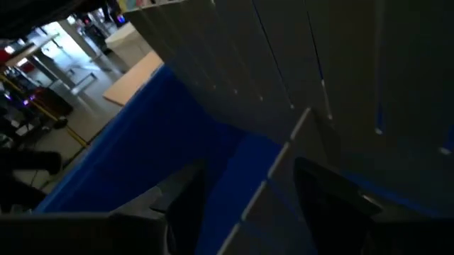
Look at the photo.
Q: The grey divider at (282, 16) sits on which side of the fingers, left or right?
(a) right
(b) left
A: a
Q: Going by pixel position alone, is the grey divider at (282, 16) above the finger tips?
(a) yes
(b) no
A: a
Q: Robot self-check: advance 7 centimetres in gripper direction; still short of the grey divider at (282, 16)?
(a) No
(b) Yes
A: a
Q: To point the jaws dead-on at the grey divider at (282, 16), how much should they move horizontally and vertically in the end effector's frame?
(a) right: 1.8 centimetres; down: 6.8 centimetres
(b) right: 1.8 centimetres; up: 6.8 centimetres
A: b
